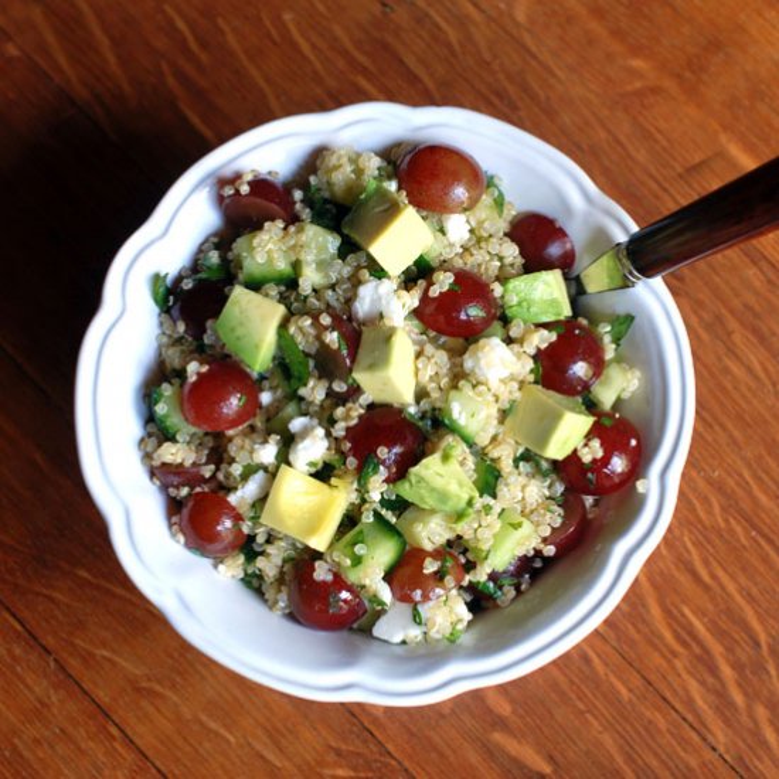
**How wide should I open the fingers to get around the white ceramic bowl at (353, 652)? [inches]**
I'd say 6.4 in.

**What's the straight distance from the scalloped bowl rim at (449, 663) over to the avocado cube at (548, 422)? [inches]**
About 2.7 in.

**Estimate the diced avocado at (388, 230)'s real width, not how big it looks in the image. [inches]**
The diced avocado at (388, 230): about 0.8 in.

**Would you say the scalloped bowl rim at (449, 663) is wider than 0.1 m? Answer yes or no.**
Yes

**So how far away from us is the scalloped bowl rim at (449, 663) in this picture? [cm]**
Approximately 38.5 cm.

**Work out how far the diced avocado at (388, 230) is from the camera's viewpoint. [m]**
0.369 m or so.

